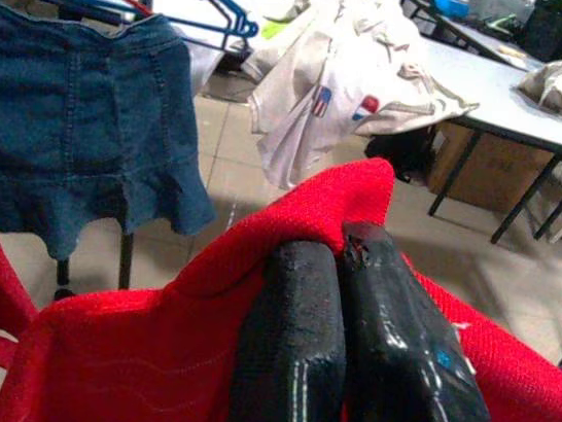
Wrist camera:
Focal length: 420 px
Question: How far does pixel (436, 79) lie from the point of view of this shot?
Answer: Close to 31.5 inches.

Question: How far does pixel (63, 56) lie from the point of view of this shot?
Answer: Close to 17.4 inches.

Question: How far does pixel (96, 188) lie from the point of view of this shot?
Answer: Close to 20.8 inches.

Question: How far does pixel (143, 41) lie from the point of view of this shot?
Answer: Close to 18.1 inches.

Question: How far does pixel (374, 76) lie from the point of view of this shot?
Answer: Close to 28.3 inches.

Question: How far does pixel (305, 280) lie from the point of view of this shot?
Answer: Close to 2.6 inches.

